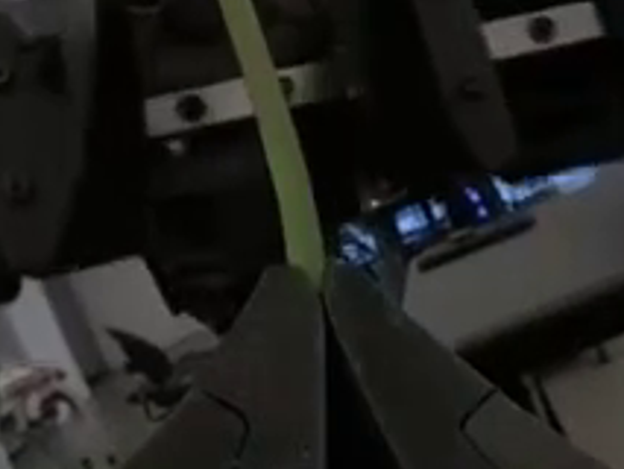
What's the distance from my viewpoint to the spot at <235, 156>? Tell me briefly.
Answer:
8.3 inches from the camera.
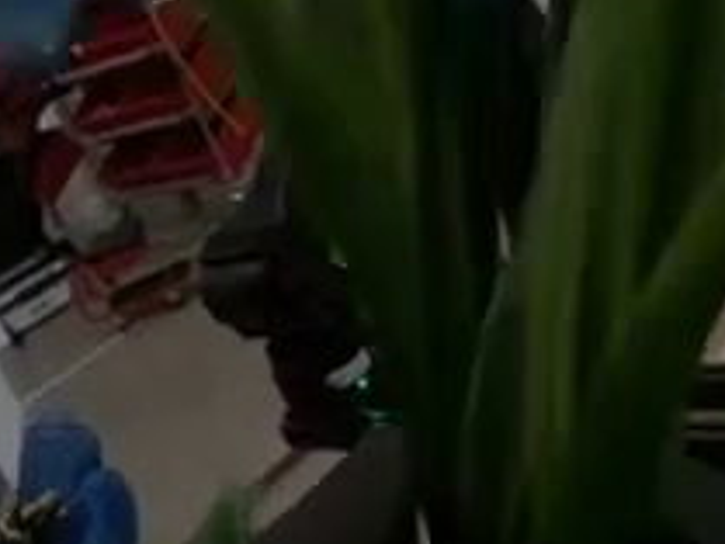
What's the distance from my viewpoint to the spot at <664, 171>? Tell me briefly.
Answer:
3.2 inches from the camera.
